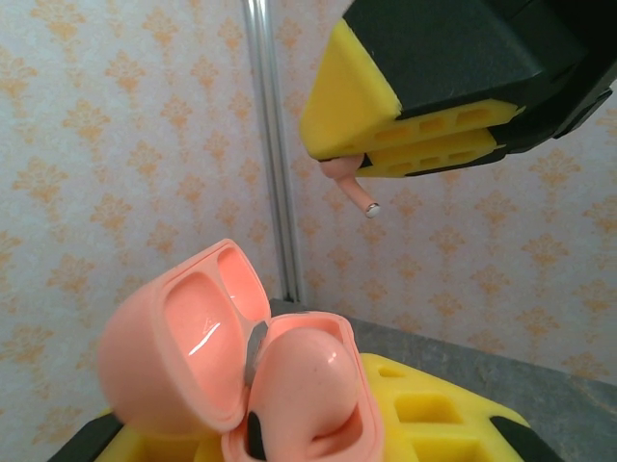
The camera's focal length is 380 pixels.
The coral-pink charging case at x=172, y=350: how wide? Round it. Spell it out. Three centimetres
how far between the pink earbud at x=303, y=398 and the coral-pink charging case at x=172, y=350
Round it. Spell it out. Two centimetres
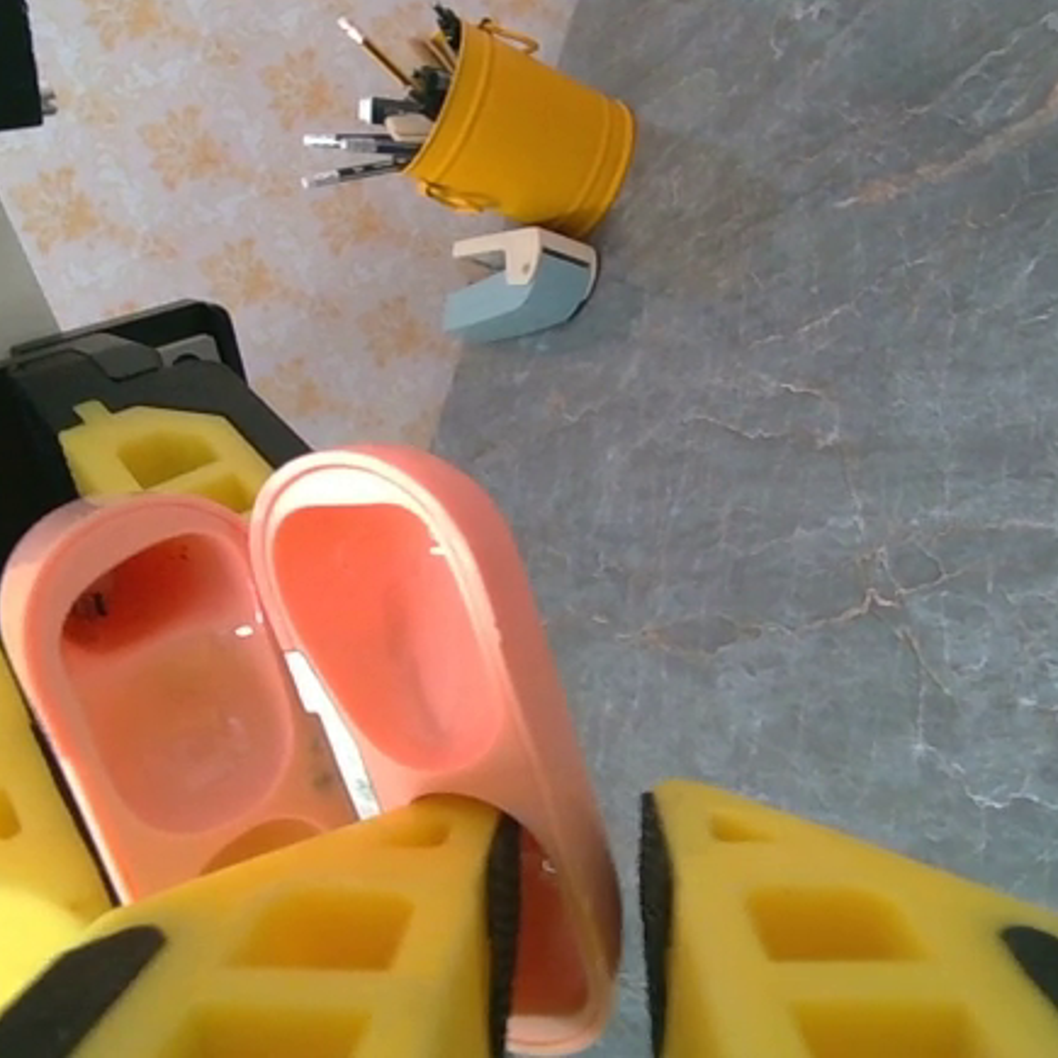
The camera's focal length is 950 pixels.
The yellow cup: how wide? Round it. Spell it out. Eleven centimetres
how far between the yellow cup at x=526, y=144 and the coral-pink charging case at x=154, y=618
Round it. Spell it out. Forty-eight centimetres
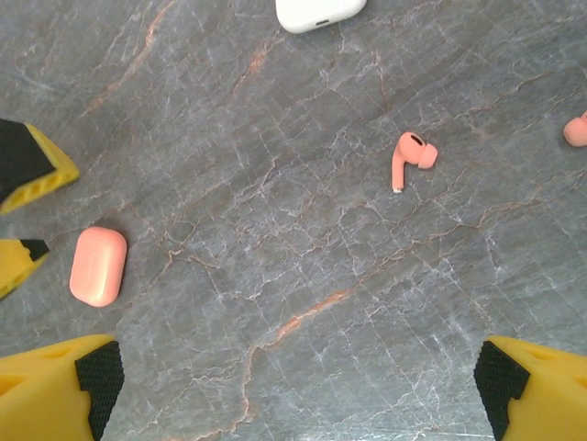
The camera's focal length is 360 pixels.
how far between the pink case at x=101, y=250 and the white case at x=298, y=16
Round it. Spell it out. Twenty-two centimetres
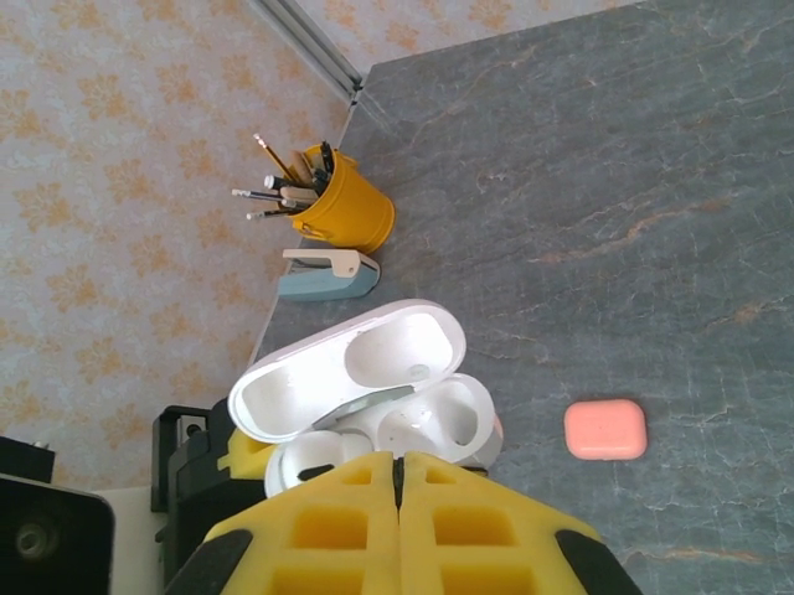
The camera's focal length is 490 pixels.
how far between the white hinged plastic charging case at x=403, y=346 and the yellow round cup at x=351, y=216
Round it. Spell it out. Forty-six centimetres
